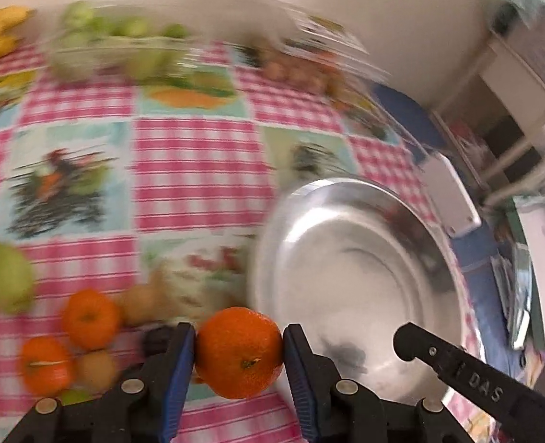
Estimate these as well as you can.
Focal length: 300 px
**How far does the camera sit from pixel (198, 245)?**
215 mm

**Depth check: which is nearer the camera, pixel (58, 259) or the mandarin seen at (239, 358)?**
The mandarin seen at (239, 358)

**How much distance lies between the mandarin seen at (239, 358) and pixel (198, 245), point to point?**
125 mm

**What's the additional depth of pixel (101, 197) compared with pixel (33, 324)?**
64 mm

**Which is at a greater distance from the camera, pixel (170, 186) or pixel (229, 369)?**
Pixel (170, 186)

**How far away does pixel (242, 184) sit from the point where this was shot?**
259 mm

